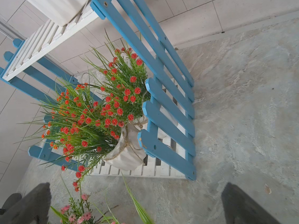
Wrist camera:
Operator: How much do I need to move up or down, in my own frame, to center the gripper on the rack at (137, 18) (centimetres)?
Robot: 5.8 up
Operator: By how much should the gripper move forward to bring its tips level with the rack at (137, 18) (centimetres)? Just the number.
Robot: 21.6
